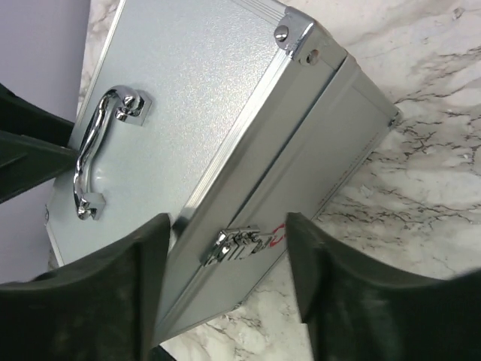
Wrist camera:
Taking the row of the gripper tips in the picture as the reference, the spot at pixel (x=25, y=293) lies below it.
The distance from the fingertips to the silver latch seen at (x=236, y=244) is 3.8 centimetres.
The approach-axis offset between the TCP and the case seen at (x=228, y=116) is 2.7 centimetres.
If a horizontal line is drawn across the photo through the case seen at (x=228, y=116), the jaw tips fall below it.
